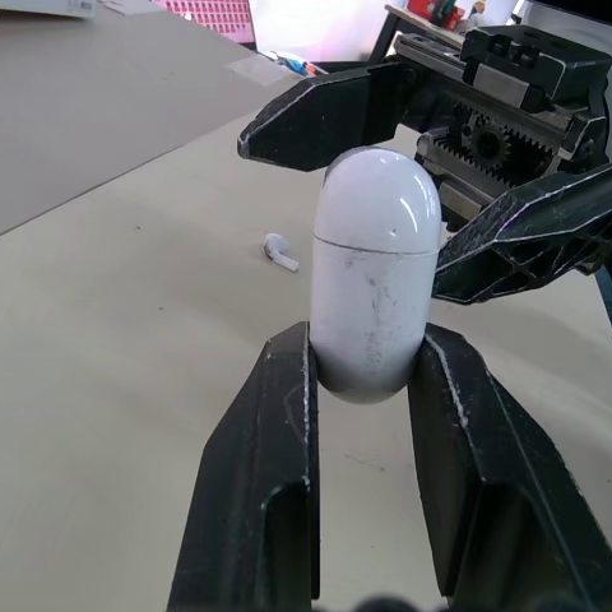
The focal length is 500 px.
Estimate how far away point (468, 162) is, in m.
0.17
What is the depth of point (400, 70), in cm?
16.6
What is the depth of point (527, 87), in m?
0.14
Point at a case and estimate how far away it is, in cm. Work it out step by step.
Location: (374, 274)
Opposite edges: (349, 400), (391, 150)
Size in the image = √((391 − 349)² + (400 − 150)²) = 254 px
Real size ≈ 4.3 cm
Depth = focal length × real size / size in the image = 500 × 4.3 / 254 = 8.5 cm
